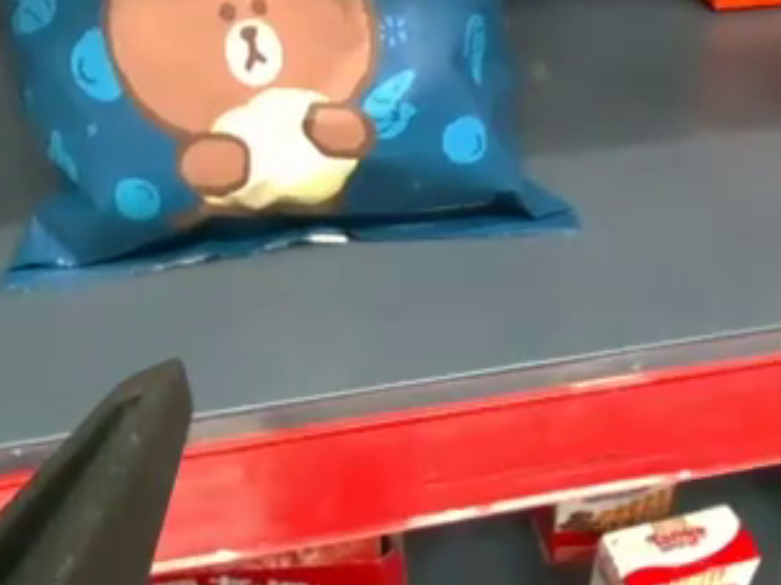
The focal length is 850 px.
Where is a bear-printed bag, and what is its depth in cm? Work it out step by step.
Pixel: (271, 91)
Endpoints: (34, 118), (511, 118)
Size in pixels = 511 - 34 = 477 px
True size ~ 16.8 cm
Distance from the camera = focal length * true size / size in pixels = 850 * 16.8 / 477 = 29.9 cm
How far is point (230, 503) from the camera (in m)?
0.278
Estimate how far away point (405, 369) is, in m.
0.289
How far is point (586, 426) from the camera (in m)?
0.295
